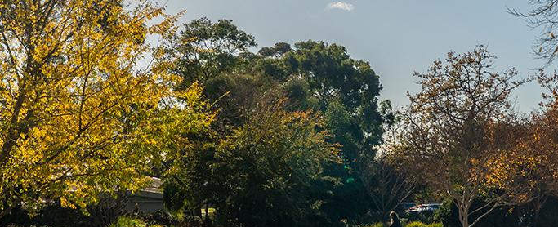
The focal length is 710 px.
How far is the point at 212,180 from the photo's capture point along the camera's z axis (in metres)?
28.0

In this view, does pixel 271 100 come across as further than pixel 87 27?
Yes

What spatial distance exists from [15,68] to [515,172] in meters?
19.1

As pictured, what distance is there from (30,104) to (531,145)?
772 inches

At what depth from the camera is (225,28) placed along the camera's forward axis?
43.7m

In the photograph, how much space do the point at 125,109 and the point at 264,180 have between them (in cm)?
1495

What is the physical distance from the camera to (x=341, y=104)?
216ft

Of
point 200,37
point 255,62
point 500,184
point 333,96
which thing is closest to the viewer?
point 500,184

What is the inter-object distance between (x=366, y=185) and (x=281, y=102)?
486 inches

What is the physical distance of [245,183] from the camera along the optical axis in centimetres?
2760

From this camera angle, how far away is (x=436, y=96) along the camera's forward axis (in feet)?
85.8

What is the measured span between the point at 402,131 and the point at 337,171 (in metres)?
25.5

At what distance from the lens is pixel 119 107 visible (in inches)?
530

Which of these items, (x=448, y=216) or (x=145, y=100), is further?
(x=448, y=216)

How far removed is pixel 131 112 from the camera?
45.1 ft

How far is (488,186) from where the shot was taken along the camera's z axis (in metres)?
26.7

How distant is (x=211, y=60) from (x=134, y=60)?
1055 inches

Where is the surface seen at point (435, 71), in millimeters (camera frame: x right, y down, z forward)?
(5778, -1555, 26189)

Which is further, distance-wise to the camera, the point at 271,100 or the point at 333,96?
the point at 333,96

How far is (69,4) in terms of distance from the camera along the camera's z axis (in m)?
14.5

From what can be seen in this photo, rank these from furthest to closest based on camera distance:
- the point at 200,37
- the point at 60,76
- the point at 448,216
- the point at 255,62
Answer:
the point at 255,62, the point at 200,37, the point at 448,216, the point at 60,76

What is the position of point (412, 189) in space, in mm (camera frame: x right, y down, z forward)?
(8710, 4965, 45779)

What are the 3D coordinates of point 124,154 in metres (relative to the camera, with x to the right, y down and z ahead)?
(-2.83, 0.76, 13.12)
